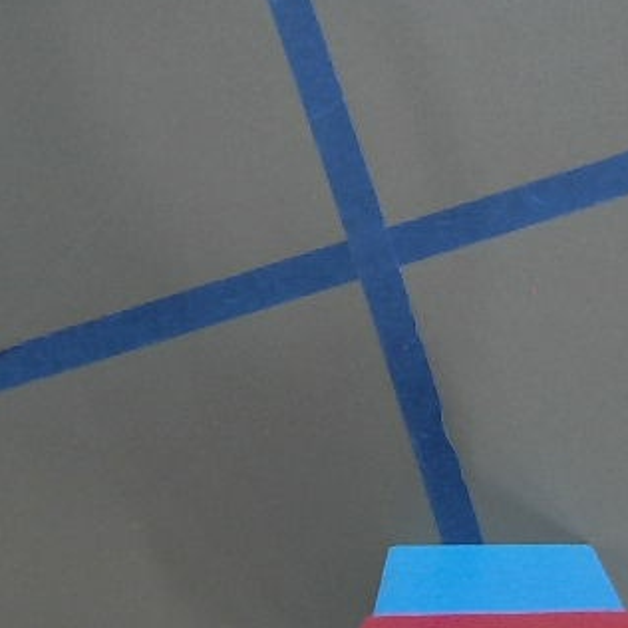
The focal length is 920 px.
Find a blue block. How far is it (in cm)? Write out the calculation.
Pixel: (428, 581)
Opposite edges: (382, 580), (606, 577)
Size in the image = sqrt((606 - 382)**2 + (580 - 577)**2) = 224 px
Actual size ~ 4.7 cm
Depth = focal length * actual size / size in the image = 920 * 4.7 / 224 = 19.3 cm
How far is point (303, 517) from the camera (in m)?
0.23
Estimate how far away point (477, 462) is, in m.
0.23
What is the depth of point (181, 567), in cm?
22.7
